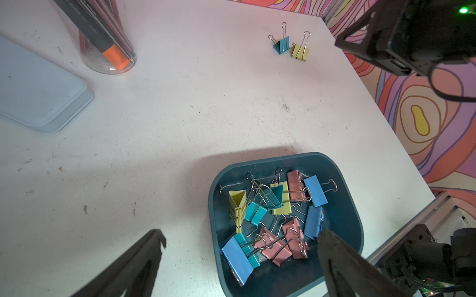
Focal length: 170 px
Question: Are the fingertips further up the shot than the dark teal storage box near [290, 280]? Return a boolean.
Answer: True.

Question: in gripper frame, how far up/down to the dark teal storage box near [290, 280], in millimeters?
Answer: 167 mm down.

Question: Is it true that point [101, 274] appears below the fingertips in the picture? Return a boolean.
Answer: True.

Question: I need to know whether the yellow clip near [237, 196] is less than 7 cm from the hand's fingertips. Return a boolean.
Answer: False

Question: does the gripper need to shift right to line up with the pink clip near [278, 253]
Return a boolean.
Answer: True

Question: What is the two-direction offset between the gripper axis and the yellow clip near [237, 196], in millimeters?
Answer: 2 mm left, then 82 mm down.

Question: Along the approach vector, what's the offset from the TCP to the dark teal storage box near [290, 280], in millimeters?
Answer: 63 mm.

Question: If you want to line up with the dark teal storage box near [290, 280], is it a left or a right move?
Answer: Right.

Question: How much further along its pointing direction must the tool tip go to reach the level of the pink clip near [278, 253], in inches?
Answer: 3.9 in.

